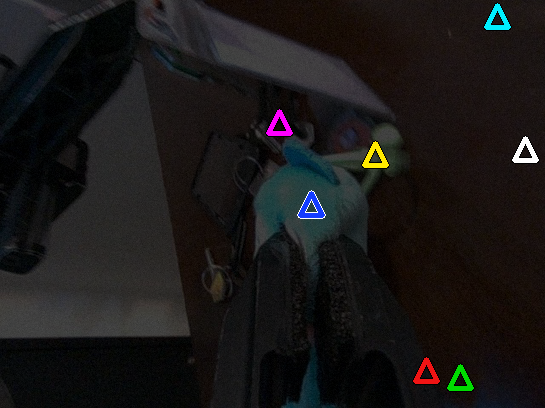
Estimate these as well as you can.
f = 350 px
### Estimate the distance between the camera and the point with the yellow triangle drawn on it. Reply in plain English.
Somewhere near 5.8 in.

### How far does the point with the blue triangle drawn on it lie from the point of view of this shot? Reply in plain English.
Looks like 3.8 in.

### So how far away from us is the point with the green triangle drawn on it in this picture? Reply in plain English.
The camera is 4.5 in from the point with the green triangle drawn on it.

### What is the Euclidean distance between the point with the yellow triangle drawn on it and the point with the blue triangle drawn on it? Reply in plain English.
Estimated: 2.5 in.

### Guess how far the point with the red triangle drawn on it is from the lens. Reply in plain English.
Its depth is about 2.5 in.

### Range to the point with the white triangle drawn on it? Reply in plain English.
I'd say 4.4 in.

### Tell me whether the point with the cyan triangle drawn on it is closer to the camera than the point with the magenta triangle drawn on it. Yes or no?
yes

